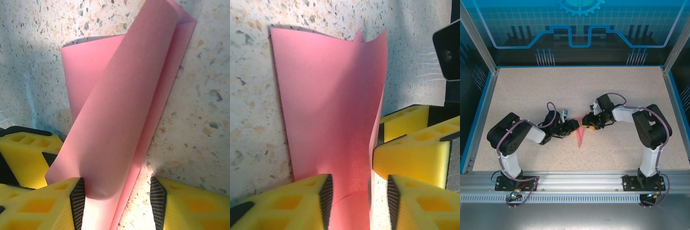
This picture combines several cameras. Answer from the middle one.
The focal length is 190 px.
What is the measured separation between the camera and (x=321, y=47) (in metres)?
0.10

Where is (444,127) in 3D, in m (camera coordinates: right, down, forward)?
(0.055, 0.007, 0.099)

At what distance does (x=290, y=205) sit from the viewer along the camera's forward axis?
6.9cm

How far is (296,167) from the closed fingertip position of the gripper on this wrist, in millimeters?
32

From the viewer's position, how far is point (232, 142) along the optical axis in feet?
0.22

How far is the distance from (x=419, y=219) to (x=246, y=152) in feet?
0.21

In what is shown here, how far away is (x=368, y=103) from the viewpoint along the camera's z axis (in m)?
0.13

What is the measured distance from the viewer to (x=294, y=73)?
0.09m

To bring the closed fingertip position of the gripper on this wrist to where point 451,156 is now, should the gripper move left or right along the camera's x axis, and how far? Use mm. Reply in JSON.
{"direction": "right", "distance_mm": 42}

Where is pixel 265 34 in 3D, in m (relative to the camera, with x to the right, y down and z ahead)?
(-0.031, -0.031, 0.074)

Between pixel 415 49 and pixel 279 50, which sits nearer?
pixel 279 50

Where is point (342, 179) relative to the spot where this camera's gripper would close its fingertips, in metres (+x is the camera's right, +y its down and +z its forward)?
(-0.009, 0.007, 0.027)

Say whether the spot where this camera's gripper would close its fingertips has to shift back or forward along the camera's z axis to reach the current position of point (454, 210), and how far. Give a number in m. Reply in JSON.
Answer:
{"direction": "back", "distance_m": 0.036}

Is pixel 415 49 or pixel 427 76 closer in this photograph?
pixel 415 49

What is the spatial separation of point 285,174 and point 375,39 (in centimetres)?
11.7

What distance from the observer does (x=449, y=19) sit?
1.652ft

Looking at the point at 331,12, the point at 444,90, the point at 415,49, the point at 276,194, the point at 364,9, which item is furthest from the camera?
the point at 444,90

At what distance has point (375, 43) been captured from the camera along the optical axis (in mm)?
143

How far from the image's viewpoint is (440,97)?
48.0cm

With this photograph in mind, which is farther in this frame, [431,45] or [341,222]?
[431,45]

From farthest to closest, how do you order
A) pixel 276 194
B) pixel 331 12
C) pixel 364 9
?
pixel 364 9 → pixel 331 12 → pixel 276 194

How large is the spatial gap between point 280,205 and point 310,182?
1.4 cm

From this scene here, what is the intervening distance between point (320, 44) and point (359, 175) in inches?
3.37

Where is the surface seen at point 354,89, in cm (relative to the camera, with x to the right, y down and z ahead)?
(0.7, -1.7, 12.4)

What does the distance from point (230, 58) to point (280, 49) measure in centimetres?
2.1

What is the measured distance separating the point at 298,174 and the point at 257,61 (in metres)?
0.05

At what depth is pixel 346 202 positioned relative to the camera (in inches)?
4.84
